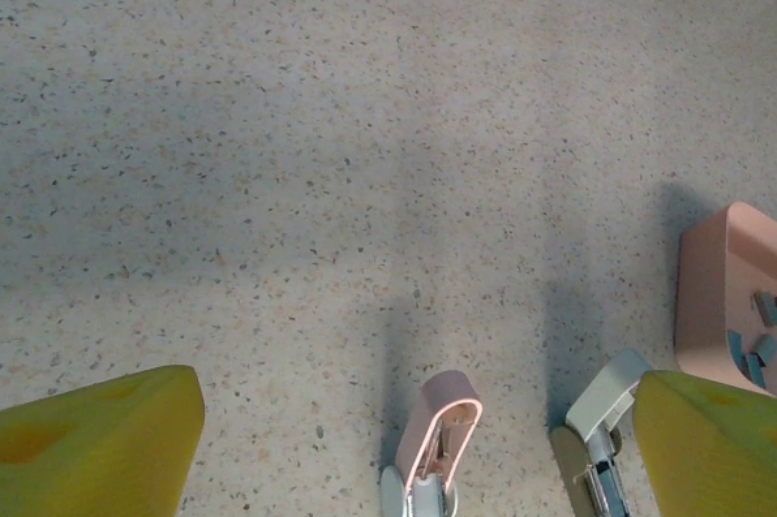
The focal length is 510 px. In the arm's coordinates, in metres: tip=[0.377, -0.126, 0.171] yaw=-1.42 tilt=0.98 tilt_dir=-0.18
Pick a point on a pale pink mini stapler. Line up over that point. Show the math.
Pale pink mini stapler: pixel (419, 494)
Spot straight below the gripper: (265, 421)
Offset right in the image ≈ 0.065 m
Offset up in the image ≈ -0.029 m
Image right, in the arm's axes = (cos(yaw), sin(yaw)) = (cos(-1.42), sin(-1.42)) = (0.150, -0.989)
Image up, in the arm's axes = (-sin(yaw), cos(yaw)) = (0.989, 0.150)
Move = offset right × image right + offset up × image up = 0.065 × (0.150, -0.989) + (-0.029) × (0.989, 0.150) = (-0.019, -0.069) m
Goal = tip + move = (0.377, -0.126) + (-0.019, -0.069) = (0.358, -0.195) m
Distance to move = √((-0.019)² + (-0.069)²) = 0.072 m
Already lined up (within 0.02 m)? 0.072 ≥ 0.02, so no
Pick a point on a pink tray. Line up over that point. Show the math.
Pink tray: pixel (738, 253)
Spot straight below the gripper: (265, 421)
Offset right in the image ≈ 0.342 m
Offset up in the image ≈ 0.126 m
Image right, in the arm's axes = (cos(yaw), sin(yaw)) = (cos(-1.42), sin(-1.42)) = (0.150, -0.989)
Image up, in the arm's axes = (-sin(yaw), cos(yaw)) = (0.989, 0.150)
Move = offset right × image right + offset up × image up = 0.342 × (0.150, -0.989) + 0.126 × (0.989, 0.150) = (0.176, -0.319) m
Goal = tip + move = (0.377, -0.126) + (0.176, -0.319) = (0.553, -0.445) m
Distance to move = √(0.176² + (-0.319)²) = 0.364 m
Already lined up (within 0.02 m)? 0.364 ≥ 0.02, so no
